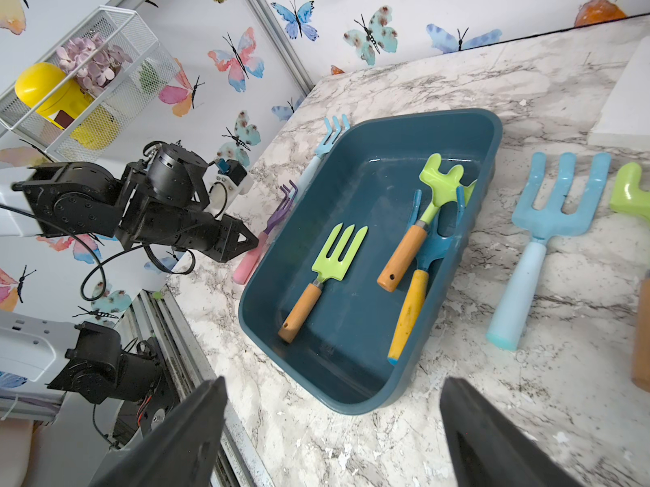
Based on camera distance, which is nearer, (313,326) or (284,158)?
(313,326)

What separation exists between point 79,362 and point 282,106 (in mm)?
737

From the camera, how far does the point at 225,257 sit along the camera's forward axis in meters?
0.406

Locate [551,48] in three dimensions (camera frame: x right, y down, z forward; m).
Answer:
(0.337, -0.271, 0.404)

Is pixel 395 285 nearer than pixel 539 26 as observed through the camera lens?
Yes

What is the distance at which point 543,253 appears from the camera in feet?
0.860

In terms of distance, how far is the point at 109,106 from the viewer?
18.02 inches

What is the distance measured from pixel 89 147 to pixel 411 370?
0.591m

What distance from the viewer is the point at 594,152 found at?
299 millimetres

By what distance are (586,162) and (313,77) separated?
728 millimetres

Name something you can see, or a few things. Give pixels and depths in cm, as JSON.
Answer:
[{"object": "blue rake", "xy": [436, 248], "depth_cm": 32.7}, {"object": "green rake", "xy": [438, 177], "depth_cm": 33.7}, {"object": "green fork", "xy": [339, 252], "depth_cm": 40.9}]

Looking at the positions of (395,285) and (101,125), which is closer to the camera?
(395,285)

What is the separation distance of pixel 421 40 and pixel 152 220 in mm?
596

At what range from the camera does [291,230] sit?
41.4 centimetres

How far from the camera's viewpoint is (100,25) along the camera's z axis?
1.588 ft

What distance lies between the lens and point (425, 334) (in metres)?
0.254

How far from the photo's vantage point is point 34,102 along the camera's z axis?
40.0cm

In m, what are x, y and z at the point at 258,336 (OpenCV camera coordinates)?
(-0.080, 0.103, 0.328)
